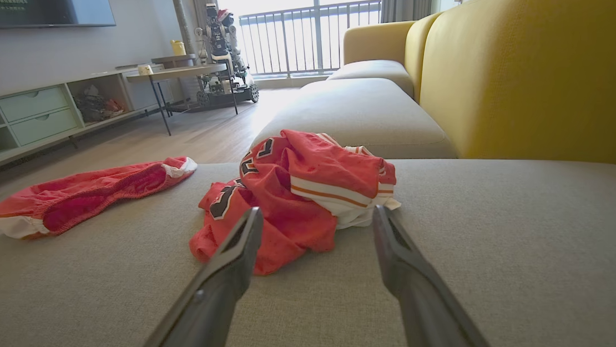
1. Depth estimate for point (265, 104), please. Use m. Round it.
3.09
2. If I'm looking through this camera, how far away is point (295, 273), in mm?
255
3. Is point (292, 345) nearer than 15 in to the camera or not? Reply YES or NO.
YES
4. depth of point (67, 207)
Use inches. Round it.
15
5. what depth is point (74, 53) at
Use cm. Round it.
232
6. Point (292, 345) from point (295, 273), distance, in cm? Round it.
7
